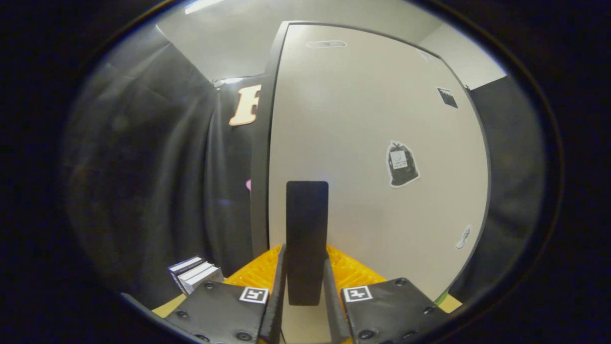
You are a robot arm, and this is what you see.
* **camera range to pixel (x=218, y=78):** 79.7 centimeters
* **range pixel (x=292, y=185) to pixel (x=208, y=238):** 82.8 centimeters
* **farther of pixel (x=363, y=183) and pixel (x=269, y=259):** pixel (x=363, y=183)
* **more distant of pixel (x=292, y=185) / pixel (x=390, y=120):** pixel (x=390, y=120)
* **farther target (pixel (x=208, y=238), pixel (x=405, y=106)):** pixel (x=208, y=238)
